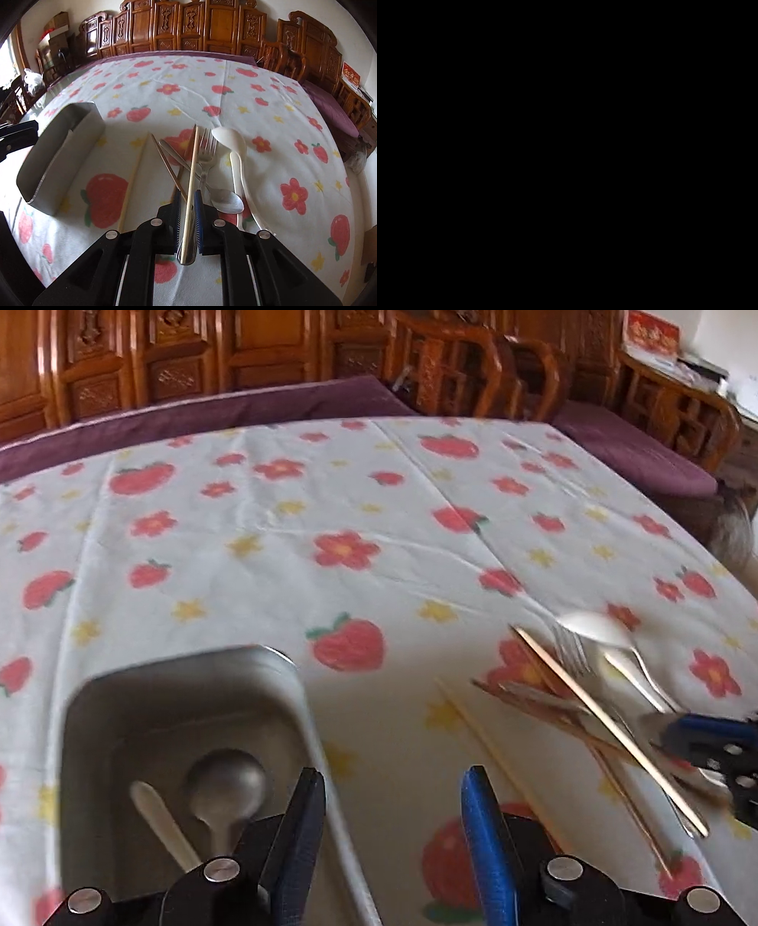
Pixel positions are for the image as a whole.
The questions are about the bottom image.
From the viewpoint of this photo, the steel tray at [183, 695] is 233 millimetres away.
The estimated depth of pixel [680, 848] from the camera is 213 millimetres.
The depth of the metal spoon at [227, 782] is 226 millimetres.
Of the two, pixel [702, 457] and pixel [287, 472], the one nearest the camera is pixel [287, 472].
When pixel [350, 763] and pixel [195, 646] are compared by distance to the camera, the closer is pixel [350, 763].
The segment joining the steel tray at [183, 695] and the metal spoon at [227, 782] has a length of 52 millimetres.
As the crow flies, pixel [350, 763] to pixel [339, 564] is 178 millimetres.
The camera sees pixel [339, 564] at a depth of 376 millimetres.
